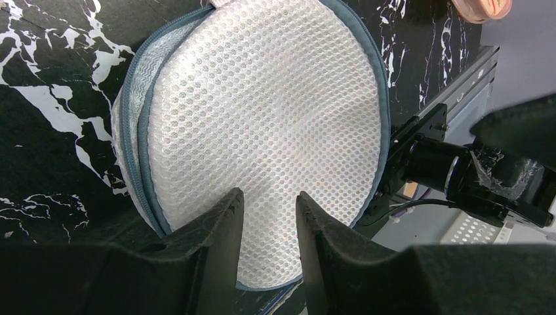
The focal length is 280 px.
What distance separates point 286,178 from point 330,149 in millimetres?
37

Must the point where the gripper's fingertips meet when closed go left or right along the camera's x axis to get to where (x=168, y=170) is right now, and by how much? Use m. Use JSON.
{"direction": "left", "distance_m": 0.043}

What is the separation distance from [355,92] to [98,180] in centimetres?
16.0

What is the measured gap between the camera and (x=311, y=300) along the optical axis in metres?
0.087

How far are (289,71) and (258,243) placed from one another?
0.097m

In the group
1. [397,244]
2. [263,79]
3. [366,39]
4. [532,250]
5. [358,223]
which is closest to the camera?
[532,250]

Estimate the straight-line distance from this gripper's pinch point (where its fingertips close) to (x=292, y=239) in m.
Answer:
0.041

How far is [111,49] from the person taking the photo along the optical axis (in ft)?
0.459

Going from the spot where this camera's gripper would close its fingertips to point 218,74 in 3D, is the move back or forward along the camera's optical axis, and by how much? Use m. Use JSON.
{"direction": "back", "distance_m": 0.021}

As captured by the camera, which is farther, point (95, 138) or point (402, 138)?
point (402, 138)

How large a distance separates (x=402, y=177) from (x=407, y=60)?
0.152 m

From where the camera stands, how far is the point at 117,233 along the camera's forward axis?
0.555 ft

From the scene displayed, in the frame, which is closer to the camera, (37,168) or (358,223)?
(37,168)

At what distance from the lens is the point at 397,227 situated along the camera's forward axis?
1.460 ft

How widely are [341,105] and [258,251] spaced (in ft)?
0.333

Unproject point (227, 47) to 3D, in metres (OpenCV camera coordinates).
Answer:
(-0.021, -0.051, 0.127)

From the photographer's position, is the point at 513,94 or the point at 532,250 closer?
the point at 532,250

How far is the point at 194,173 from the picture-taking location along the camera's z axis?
13.2 centimetres

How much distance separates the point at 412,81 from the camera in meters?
0.342

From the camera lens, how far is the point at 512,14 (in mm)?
442

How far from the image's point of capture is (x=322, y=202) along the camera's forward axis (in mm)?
185

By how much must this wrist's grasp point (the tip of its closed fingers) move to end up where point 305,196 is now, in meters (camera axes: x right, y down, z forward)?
(0.017, -0.001, -0.020)

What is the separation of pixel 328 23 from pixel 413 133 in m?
0.267

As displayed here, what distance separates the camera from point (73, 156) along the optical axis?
5.64 inches

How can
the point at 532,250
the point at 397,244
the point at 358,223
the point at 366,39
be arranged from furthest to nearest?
the point at 397,244
the point at 358,223
the point at 366,39
the point at 532,250

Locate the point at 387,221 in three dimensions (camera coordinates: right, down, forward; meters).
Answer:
(0.168, 0.090, 0.416)

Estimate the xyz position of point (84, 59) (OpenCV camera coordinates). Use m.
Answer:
(-0.090, -0.048, 0.134)
